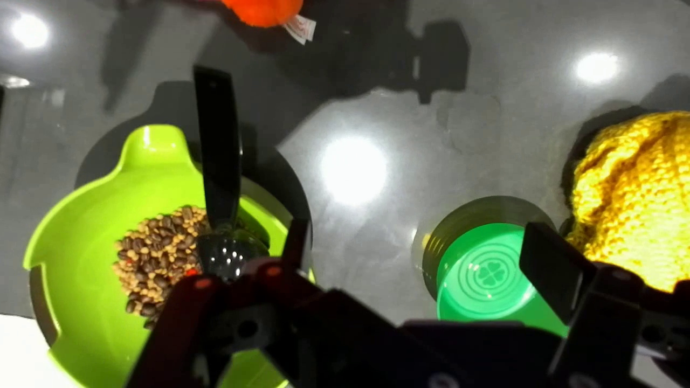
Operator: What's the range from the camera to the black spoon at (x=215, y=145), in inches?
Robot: I'd say 7.8 inches.
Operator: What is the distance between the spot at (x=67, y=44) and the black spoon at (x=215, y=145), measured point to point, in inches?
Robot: It comes to 7.3 inches.
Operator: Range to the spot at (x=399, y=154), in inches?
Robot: 12.6 inches or so.
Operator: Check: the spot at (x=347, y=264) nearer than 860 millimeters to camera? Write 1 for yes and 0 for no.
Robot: 1
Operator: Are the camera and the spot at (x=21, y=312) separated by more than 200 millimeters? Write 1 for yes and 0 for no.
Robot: 1
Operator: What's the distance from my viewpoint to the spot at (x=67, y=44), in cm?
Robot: It's 28.7 centimeters away.
